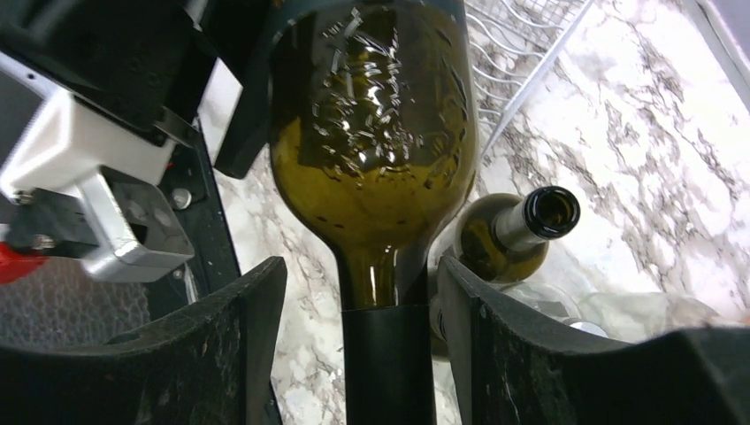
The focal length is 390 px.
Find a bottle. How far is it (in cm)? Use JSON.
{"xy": [508, 226], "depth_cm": 24.3}
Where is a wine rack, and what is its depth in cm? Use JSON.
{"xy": [519, 28], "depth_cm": 54.5}
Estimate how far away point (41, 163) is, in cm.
12.9
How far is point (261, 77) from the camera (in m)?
0.20
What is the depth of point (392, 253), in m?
0.12
